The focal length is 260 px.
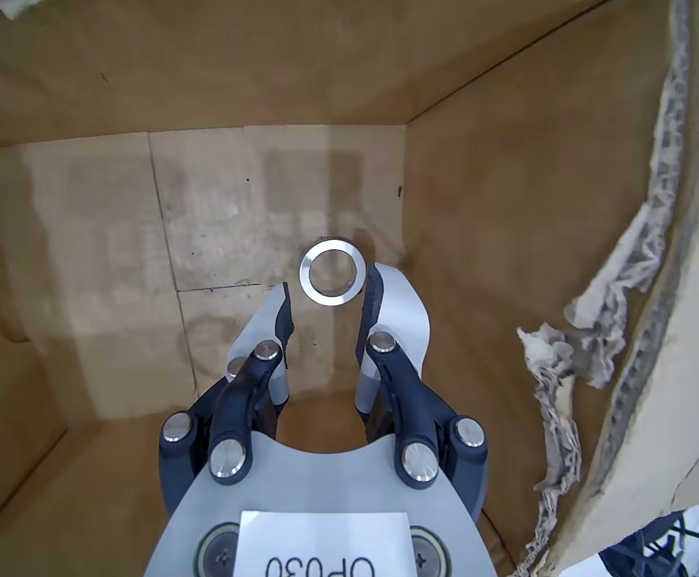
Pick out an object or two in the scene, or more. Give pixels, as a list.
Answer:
- metal ring (304,272)

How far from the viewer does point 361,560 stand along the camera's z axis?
6.1cm
